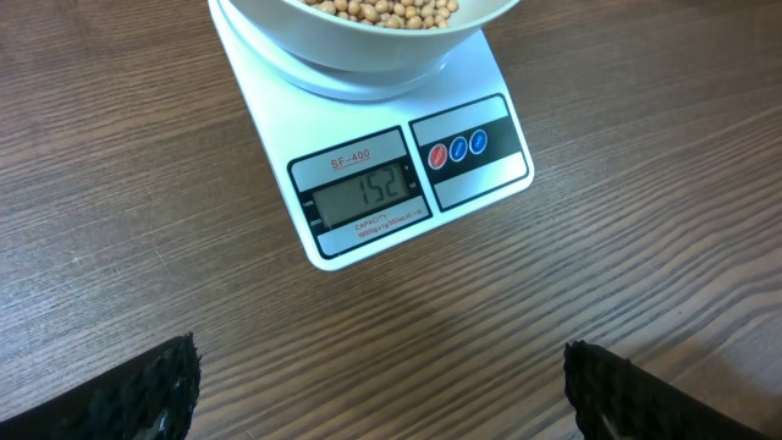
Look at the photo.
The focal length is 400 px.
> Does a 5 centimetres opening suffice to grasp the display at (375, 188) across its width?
yes
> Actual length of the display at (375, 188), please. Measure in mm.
It's about 50 millimetres long.
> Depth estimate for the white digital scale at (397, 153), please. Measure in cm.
22.3 centimetres from the camera.
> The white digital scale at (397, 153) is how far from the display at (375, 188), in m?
Roughly 0.024 metres in a straight line.
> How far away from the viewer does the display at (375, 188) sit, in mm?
It's roughly 219 millimetres from the lens.
